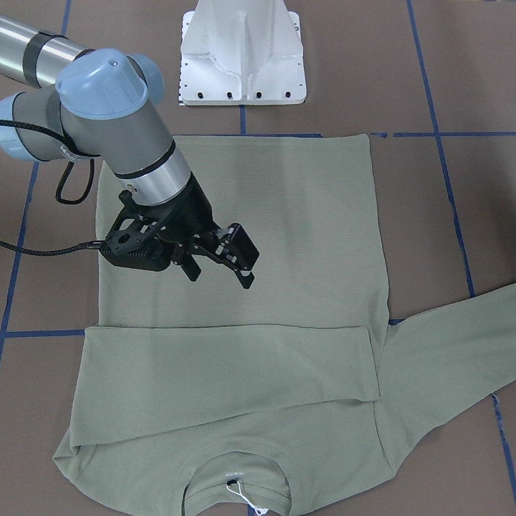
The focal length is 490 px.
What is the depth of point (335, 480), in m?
0.735
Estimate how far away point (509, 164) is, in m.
1.007
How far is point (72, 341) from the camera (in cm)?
81.1
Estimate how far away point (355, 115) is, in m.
1.030
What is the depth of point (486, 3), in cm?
118.8
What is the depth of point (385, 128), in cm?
102.1
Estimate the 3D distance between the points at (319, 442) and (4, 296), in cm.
57.8
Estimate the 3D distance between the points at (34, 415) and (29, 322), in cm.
15.1
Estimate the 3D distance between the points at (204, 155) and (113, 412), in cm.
50.2
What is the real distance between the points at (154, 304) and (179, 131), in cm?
37.4
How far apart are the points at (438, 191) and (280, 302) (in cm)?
38.8
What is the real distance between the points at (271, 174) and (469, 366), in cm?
49.8
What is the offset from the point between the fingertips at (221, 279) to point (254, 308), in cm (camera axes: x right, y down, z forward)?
3.8, 5.5, 15.2
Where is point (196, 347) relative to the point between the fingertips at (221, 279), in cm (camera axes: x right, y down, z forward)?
-5.5, 11.5, 11.7
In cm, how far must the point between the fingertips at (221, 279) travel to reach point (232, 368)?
18.5
